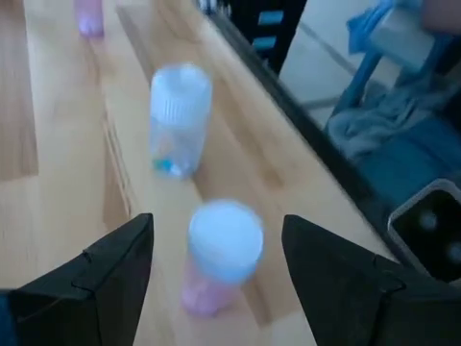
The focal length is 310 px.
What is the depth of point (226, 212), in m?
0.11
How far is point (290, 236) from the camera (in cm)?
10.1
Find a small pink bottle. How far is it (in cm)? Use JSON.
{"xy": [88, 24], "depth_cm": 27.9}
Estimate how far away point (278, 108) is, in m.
0.25
